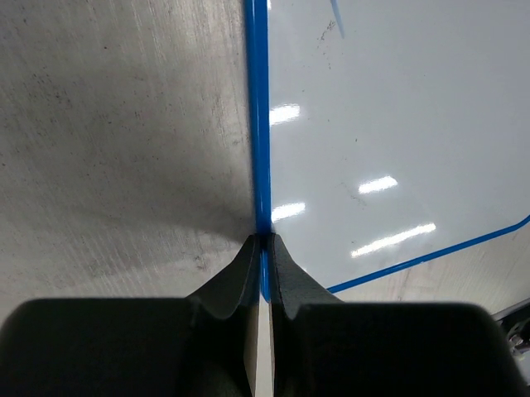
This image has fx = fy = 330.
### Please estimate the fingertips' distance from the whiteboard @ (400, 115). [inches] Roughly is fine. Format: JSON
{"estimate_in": 3}

